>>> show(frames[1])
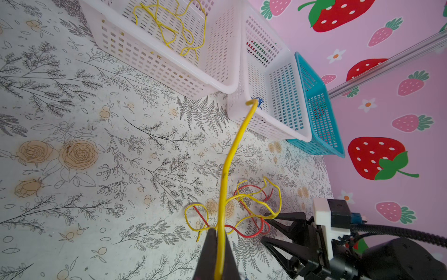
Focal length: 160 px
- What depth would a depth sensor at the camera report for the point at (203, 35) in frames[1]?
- 440 millimeters
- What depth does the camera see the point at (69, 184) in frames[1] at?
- 197 millimeters
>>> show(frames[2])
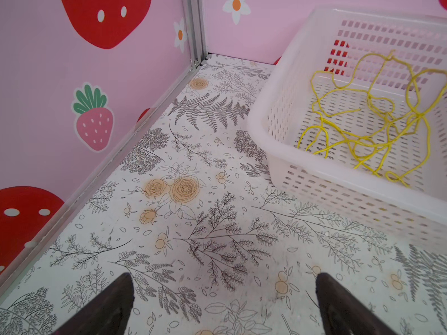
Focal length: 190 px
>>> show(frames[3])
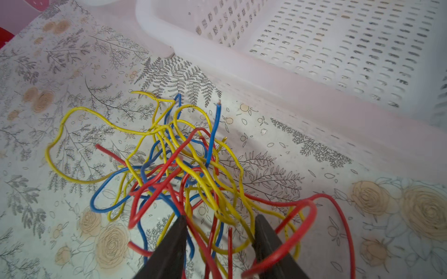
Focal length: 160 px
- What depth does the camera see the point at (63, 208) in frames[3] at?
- 185 millimeters
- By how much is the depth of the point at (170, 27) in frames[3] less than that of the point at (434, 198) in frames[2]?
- 23 millimeters
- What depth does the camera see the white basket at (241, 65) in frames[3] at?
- 78 millimeters
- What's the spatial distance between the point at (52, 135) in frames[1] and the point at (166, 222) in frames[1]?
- 188 millimeters
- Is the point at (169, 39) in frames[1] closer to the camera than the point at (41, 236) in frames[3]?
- nope
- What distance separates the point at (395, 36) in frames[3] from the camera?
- 180 millimeters
